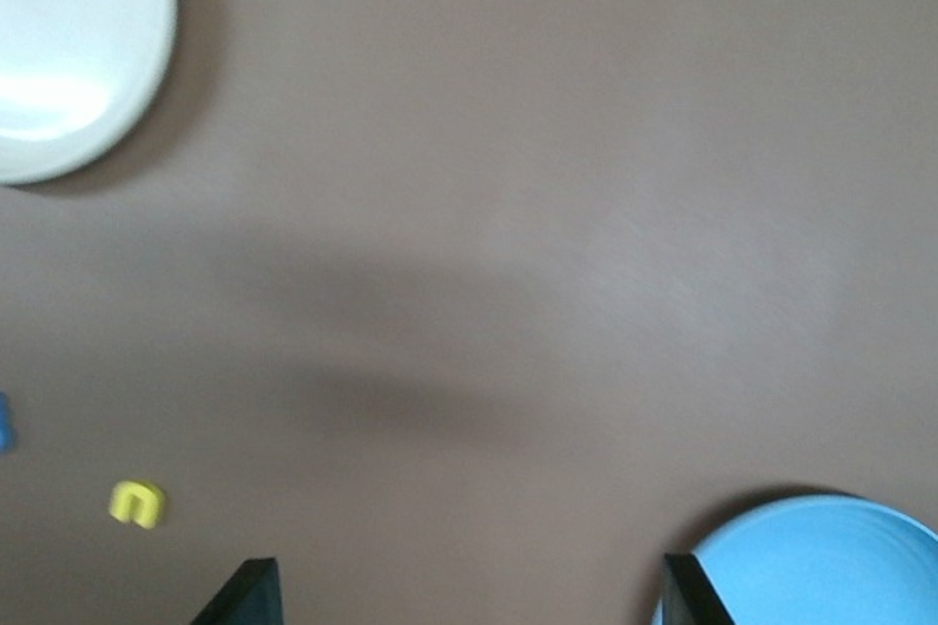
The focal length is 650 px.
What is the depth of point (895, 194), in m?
0.373
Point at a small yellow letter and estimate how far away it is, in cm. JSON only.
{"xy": [137, 502], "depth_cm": 38.3}
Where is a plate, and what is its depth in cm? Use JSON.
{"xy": [843, 575], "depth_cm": 38.5}
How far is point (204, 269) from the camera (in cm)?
37.8
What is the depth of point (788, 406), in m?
0.382
